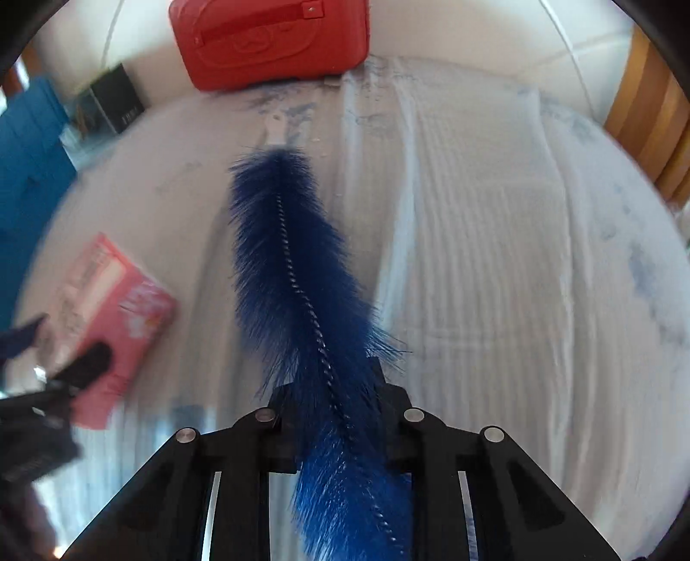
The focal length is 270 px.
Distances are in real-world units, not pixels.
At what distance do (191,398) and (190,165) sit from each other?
189 mm

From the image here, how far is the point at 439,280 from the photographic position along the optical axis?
119mm

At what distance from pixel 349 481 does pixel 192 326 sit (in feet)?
0.339

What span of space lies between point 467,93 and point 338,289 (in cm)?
29.3

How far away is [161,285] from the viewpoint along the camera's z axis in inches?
5.21

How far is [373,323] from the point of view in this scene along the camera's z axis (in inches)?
4.42

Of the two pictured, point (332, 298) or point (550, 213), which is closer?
point (332, 298)

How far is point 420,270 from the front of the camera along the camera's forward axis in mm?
122

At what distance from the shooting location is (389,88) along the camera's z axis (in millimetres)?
222

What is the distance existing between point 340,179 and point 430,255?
0.241ft

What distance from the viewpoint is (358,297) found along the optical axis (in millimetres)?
117

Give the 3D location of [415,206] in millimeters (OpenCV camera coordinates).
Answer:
(41, -48, 139)

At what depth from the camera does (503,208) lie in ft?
0.445

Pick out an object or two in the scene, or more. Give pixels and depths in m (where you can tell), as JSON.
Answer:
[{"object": "bed", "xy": [496, 259], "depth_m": 0.121}, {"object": "long blue bottle brush", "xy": [293, 268]}]

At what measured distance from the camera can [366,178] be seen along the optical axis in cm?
15.2

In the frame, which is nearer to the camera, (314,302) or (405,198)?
(314,302)

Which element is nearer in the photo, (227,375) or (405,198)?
(227,375)

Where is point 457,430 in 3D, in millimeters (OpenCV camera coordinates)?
(37, 44, 71)
